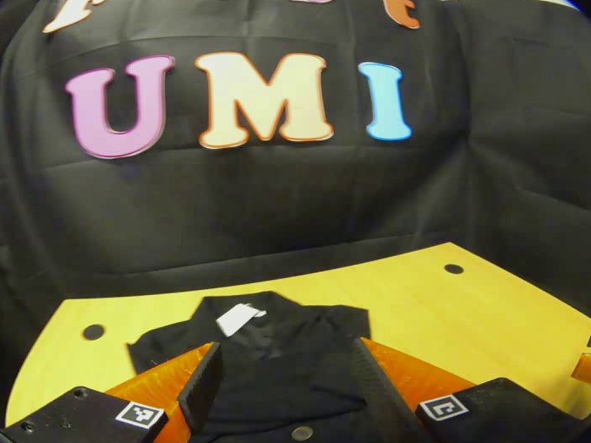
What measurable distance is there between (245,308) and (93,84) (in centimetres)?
68.5

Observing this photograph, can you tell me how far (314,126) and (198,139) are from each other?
0.286 metres

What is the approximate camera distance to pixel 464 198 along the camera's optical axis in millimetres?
775

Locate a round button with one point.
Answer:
(301,433)

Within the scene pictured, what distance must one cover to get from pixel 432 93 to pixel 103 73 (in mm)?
917

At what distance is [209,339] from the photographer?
356mm

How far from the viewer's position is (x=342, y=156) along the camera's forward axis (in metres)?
0.679

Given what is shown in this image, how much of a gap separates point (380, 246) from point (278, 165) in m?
0.461

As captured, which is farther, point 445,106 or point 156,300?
point 445,106

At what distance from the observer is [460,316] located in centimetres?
38.4

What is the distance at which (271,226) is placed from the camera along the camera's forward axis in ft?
2.273

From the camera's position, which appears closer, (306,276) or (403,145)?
(306,276)

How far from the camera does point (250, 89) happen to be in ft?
1.826

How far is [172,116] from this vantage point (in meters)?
0.525

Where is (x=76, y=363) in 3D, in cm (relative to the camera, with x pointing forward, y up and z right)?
(25.2, -25.1, -34.0)

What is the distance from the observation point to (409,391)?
0.078 meters

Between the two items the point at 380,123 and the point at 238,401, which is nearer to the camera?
the point at 238,401

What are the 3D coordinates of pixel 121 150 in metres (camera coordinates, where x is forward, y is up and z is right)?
(0.513, 0.195, -0.407)

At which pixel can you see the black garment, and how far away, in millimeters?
[265,360], 311 millimeters
